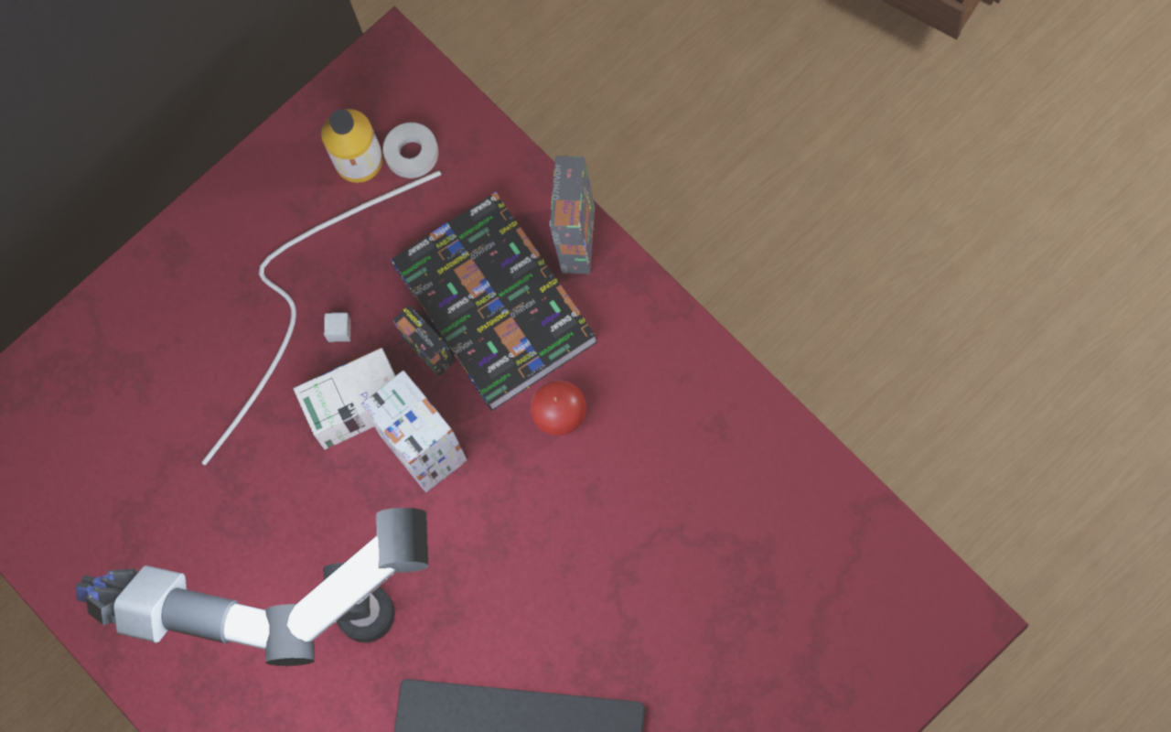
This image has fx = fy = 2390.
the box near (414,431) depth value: 2.9 m.
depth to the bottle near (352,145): 3.1 m.
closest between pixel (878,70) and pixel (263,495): Pixel (263,495).
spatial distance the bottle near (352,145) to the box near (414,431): 0.4 m.
